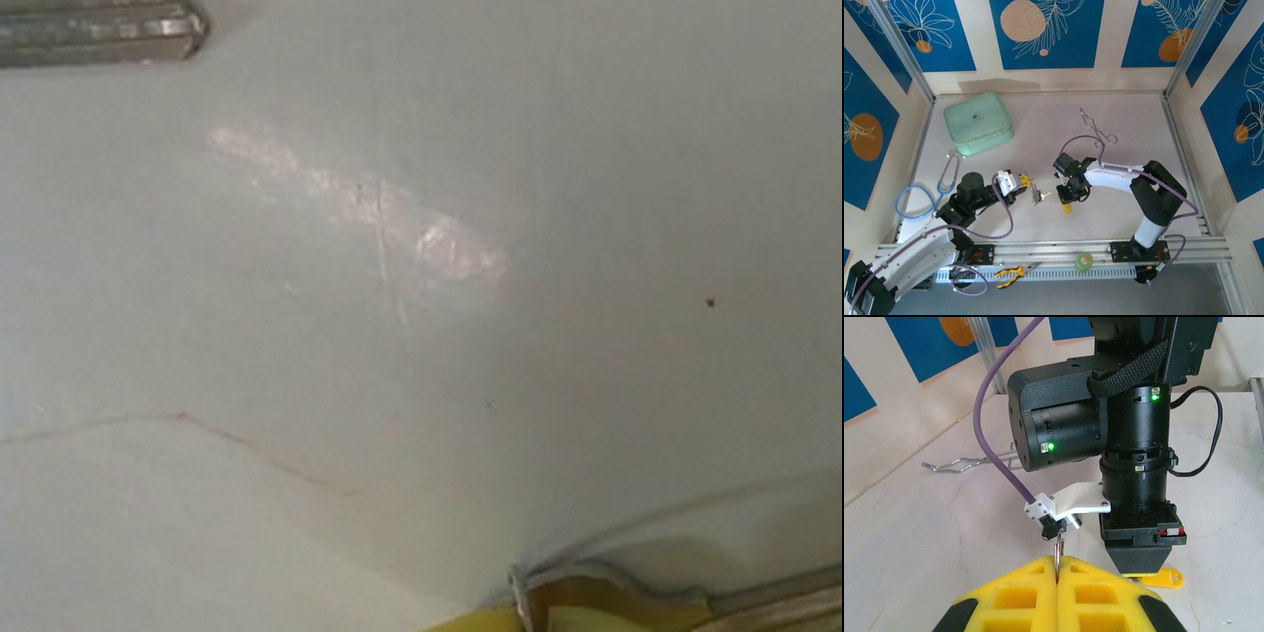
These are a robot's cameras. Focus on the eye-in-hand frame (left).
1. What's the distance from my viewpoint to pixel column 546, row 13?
About 3.0 inches from the camera.
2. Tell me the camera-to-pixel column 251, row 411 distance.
Around 4.0 inches.
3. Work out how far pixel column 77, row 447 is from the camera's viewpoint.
Pixel column 77, row 447 sits about 4.4 inches away.
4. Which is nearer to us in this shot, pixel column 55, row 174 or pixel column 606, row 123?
Pixel column 606, row 123 is nearer.
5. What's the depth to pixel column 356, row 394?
3.8 inches, roughly.
